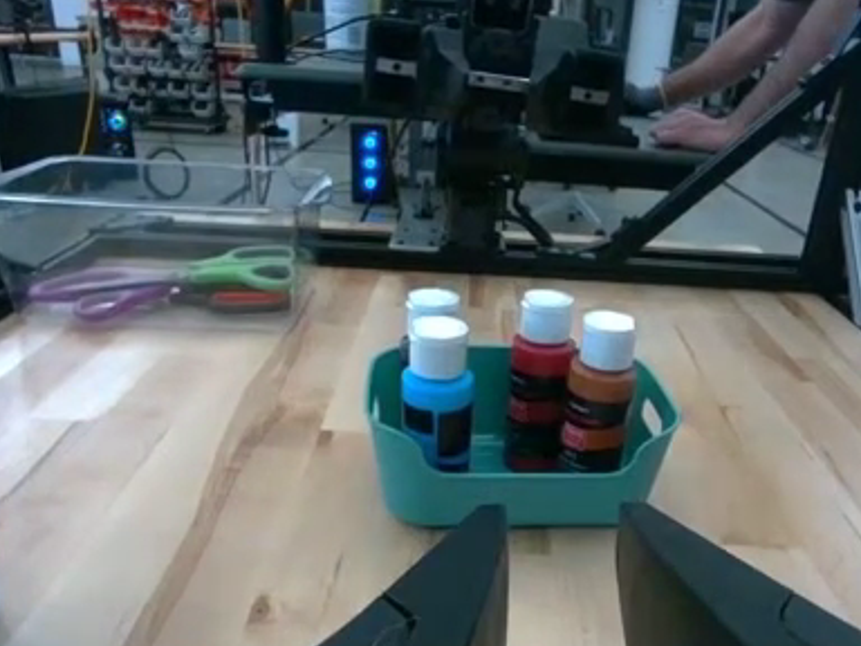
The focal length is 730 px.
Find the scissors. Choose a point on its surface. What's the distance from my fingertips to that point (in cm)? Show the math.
Where the fingertips would meet: pixel (567, 531), depth ≈ 11.0 cm
Scissors: pixel (241, 281), depth ≈ 55.5 cm
Forward = object depth - fingertip depth = 55.5 - 11.0 = 44.5 cm
Right of the fingertips ≈ -20.8 cm
Down from the fingertips ≈ -11.3 cm
Total distance = sqrt(forward^2 + right^2 + down^2) = sqrt(44.5^2 + (-20.8)^2 + (-11.3)^2) = 50.4 cm
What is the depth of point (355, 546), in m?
0.348
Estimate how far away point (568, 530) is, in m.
0.369
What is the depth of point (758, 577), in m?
0.080
